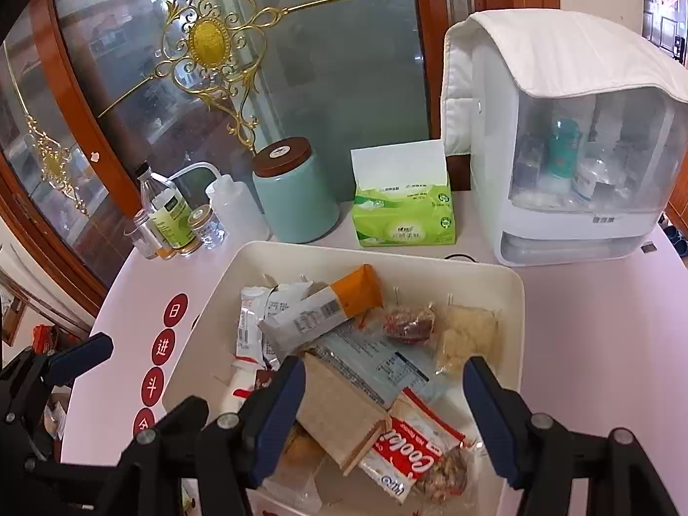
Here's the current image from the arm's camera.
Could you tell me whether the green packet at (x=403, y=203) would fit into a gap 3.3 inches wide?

nope

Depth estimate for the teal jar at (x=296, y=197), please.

14.9 inches

